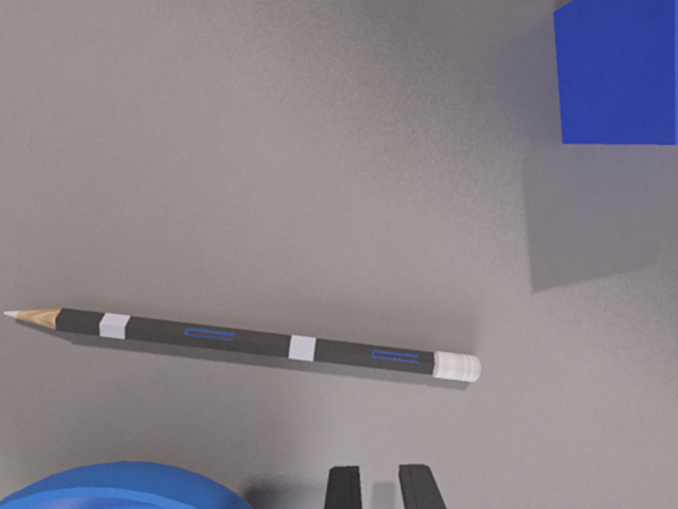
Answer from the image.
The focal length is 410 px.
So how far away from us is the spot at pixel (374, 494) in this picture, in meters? 0.143
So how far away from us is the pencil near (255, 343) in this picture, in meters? 0.120
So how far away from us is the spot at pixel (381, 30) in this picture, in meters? 0.105
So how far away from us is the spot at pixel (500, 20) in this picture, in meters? 0.104
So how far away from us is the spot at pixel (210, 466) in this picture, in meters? 0.140
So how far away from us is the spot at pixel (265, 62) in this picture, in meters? 0.107
